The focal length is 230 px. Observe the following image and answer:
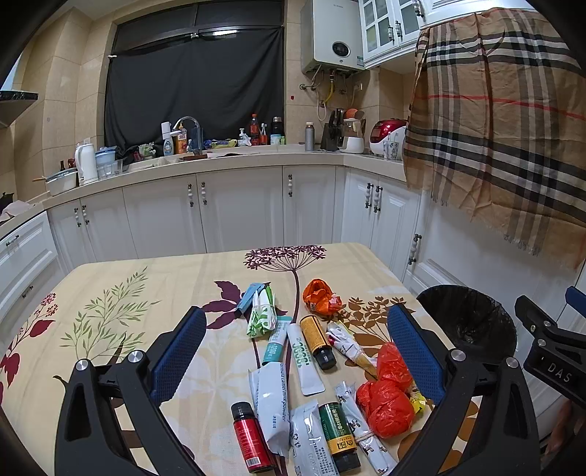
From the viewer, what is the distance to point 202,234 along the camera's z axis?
44.86 inches

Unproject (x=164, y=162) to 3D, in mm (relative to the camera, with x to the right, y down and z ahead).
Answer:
(-936, -589, 1314)

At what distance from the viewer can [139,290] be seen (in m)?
0.340

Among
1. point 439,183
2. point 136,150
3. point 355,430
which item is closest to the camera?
point 355,430

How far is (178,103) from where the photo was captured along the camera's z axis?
4.186 ft

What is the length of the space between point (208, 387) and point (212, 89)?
1814 mm

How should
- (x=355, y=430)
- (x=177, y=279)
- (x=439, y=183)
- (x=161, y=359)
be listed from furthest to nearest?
(x=439, y=183) → (x=177, y=279) → (x=355, y=430) → (x=161, y=359)

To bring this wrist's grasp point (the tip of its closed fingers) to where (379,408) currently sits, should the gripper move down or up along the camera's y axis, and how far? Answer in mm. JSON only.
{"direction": "down", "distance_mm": 103}

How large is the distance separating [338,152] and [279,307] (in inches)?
52.89

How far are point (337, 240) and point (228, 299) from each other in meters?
1.106

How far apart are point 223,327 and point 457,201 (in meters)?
0.602

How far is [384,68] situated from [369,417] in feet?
5.780

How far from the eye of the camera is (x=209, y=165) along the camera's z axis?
0.985 metres

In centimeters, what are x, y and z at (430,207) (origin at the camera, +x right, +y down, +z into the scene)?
(44.6, -12.8, 64.7)

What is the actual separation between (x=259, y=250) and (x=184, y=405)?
1.154ft

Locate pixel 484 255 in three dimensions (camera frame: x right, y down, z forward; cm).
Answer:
(51.2, 2.6, 45.0)

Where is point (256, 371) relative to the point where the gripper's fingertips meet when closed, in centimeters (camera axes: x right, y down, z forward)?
(-4.2, 9.9, 7.9)

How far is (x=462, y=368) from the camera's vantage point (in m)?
0.053

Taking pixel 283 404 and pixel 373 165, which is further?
pixel 373 165

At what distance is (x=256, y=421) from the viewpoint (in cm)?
14.9

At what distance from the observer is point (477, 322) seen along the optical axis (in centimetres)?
41.8

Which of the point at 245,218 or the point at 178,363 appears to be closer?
the point at 178,363

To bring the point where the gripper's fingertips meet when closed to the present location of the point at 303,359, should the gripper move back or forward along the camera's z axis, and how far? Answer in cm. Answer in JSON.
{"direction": "forward", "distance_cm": 9.8}

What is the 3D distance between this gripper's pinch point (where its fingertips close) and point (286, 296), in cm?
22.1

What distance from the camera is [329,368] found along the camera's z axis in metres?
0.224

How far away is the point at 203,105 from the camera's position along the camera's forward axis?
1.339 metres

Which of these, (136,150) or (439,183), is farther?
(136,150)
